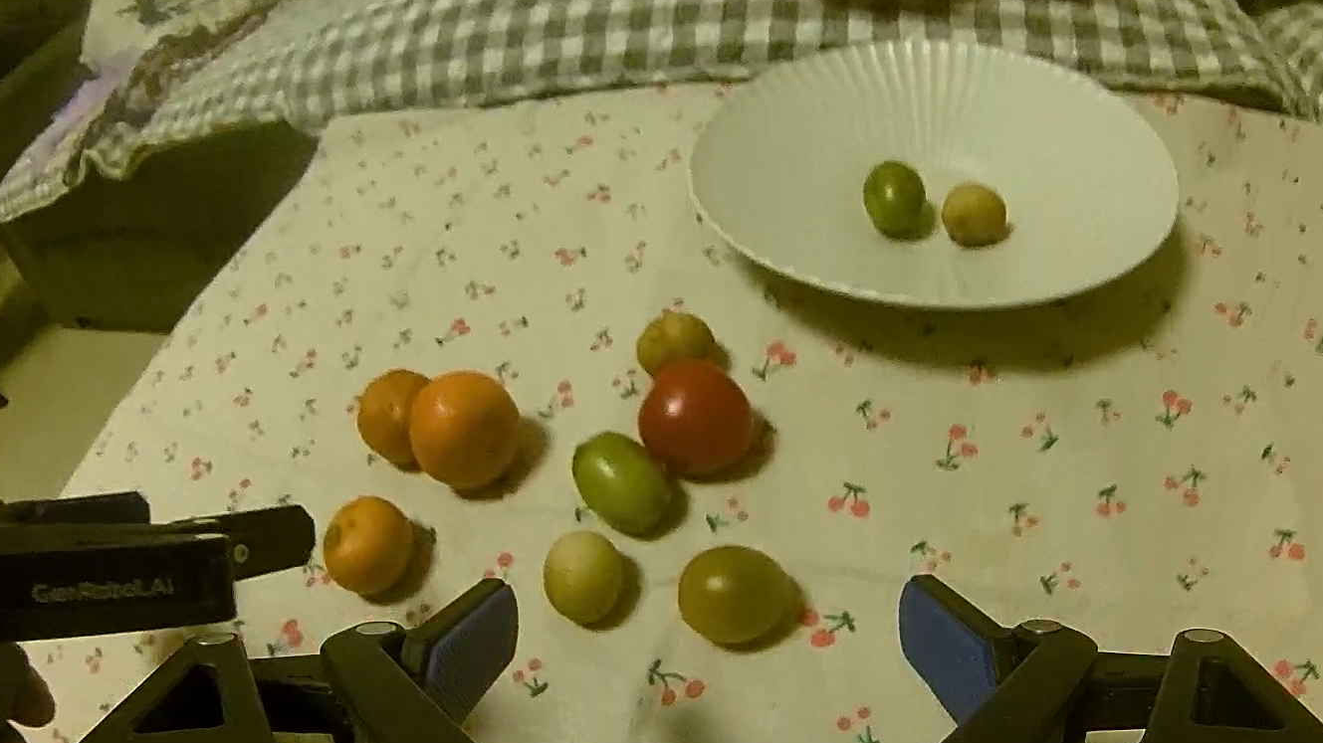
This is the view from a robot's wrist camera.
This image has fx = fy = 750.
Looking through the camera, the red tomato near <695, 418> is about 24.0 cm away.
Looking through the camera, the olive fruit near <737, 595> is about 20.3 cm away.
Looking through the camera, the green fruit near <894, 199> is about 29.7 cm away.
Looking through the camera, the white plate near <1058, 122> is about 31.3 cm away.
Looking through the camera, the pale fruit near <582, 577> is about 21.6 cm away.
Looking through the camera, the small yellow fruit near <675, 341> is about 26.9 cm away.
